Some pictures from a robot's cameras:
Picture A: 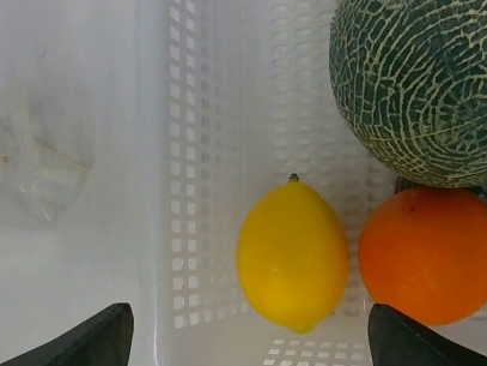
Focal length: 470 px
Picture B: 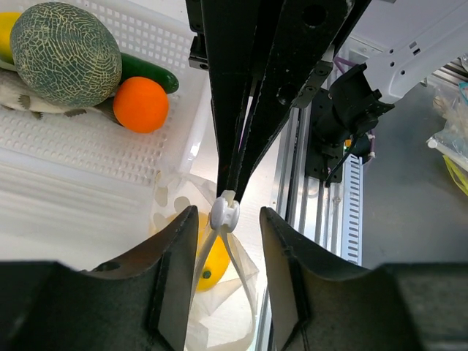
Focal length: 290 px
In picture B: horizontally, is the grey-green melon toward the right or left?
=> Left
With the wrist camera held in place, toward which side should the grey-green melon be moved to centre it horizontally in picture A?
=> Left
